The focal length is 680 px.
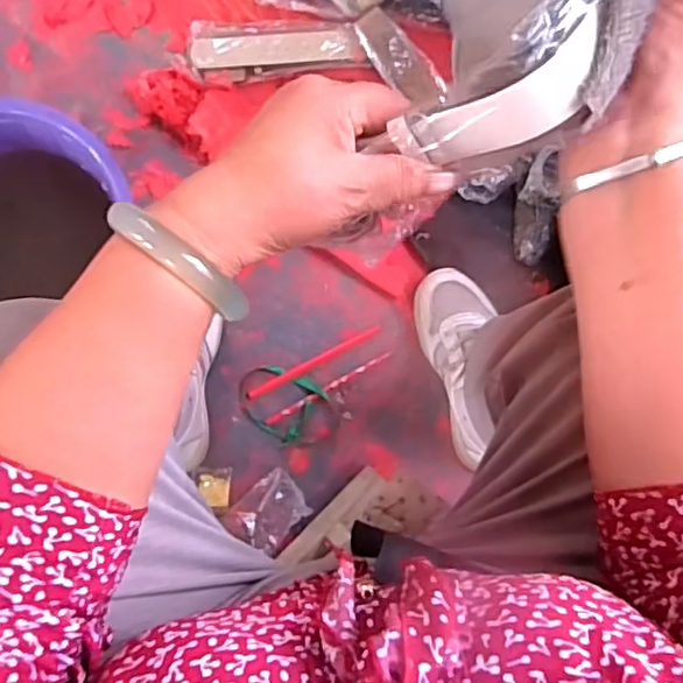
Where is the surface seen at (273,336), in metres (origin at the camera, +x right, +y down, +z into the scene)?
(-0.083, -0.006, 0.836)

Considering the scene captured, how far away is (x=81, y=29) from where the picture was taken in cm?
85.6

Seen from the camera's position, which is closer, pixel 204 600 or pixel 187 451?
pixel 204 600

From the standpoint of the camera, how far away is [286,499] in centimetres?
81.7

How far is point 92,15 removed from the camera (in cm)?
85.8

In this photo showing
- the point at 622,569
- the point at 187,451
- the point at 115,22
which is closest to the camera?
the point at 622,569

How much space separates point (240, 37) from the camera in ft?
2.804

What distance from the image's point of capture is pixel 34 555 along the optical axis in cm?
28.3

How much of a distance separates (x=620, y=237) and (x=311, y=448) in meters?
0.574

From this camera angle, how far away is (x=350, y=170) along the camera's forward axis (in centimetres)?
29.6

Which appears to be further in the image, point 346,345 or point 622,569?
point 346,345

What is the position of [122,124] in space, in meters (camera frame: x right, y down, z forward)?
(-0.272, -0.271, 0.851)

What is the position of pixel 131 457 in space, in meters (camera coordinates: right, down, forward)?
(-0.093, 0.051, 0.302)

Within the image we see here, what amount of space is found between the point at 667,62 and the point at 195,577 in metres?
0.369

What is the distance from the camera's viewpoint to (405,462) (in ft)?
2.720

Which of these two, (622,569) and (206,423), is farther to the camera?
(206,423)

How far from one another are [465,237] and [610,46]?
572 mm

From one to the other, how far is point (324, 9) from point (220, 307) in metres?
0.691

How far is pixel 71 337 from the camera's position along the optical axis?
284 mm

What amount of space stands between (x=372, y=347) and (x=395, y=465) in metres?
0.146

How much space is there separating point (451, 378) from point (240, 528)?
0.991ft

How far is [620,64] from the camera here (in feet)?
0.917

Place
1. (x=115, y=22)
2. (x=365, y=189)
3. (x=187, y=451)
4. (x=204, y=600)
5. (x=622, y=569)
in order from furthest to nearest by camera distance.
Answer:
(x=115, y=22)
(x=187, y=451)
(x=204, y=600)
(x=622, y=569)
(x=365, y=189)
